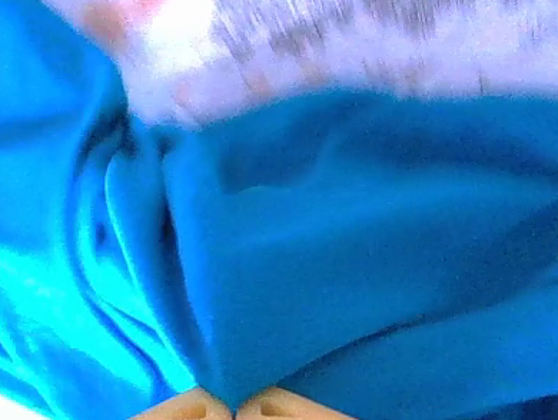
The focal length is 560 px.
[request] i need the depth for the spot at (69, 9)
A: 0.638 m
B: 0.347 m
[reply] B
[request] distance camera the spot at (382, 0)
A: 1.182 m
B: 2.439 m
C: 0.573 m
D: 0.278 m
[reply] D
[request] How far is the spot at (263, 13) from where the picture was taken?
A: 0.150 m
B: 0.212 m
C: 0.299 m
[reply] C
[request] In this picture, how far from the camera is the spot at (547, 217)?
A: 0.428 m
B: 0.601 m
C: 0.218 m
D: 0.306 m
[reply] C
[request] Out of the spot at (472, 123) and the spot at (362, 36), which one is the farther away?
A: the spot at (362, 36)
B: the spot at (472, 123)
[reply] A
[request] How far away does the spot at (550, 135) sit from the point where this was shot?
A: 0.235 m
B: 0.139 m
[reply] A
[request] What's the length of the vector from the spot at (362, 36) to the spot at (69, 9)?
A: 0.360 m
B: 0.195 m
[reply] B
